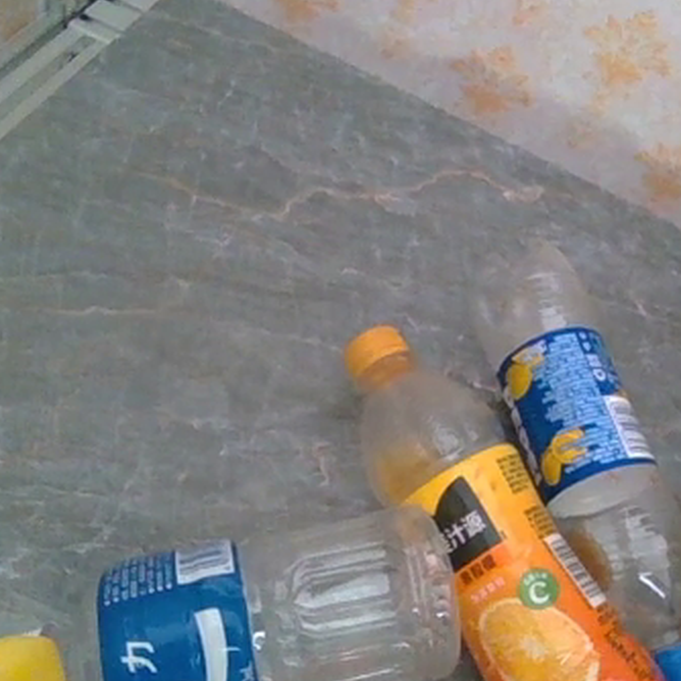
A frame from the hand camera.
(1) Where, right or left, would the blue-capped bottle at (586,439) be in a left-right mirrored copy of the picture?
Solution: left
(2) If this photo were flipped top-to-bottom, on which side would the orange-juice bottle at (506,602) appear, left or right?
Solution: right
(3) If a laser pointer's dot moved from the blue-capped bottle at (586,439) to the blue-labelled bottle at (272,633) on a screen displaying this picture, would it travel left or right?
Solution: left
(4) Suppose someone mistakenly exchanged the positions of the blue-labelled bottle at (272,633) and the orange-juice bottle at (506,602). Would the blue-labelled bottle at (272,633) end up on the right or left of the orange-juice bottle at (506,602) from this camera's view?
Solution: right
